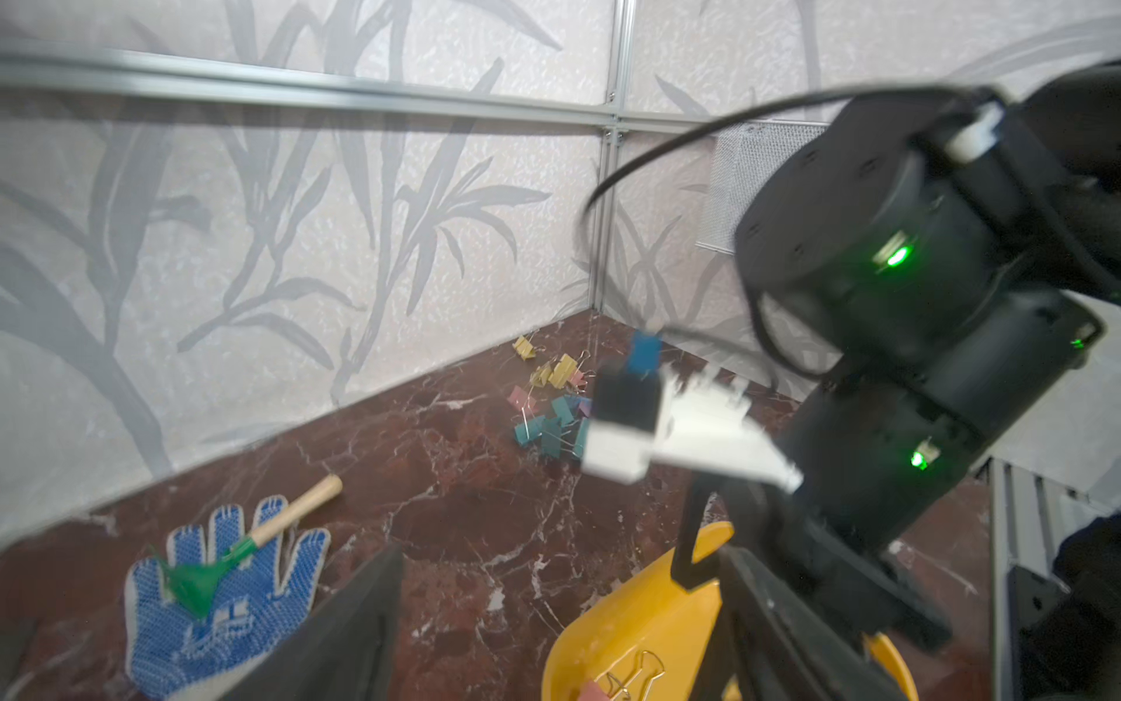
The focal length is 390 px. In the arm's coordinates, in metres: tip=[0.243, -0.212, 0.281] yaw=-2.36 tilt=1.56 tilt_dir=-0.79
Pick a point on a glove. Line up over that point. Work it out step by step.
Glove: at (188, 658)
Spot straight below the gripper: below the image
Error right in the image ≈ -0.278 m
Error up in the image ≈ 0.105 m
Image right, in the arm's axes = (cos(yaw), sin(yaw)) = (cos(-2.36), sin(-2.36)) = (-0.710, -0.704)
Image up, in the arm's axes = (-sin(yaw), cos(yaw)) = (0.704, -0.710)
Move = error right × image right + error up × image up = -0.278 × (-0.710, -0.704) + 0.105 × (0.704, -0.710) = (0.271, 0.121) m
New position = tip + move = (0.243, -0.212) + (0.271, 0.121) = (0.514, -0.091) m
Distance to move = √(0.271² + 0.121²) = 0.297 m
Already lined up (within 0.02 m)? 0.297 ≥ 0.02, so no
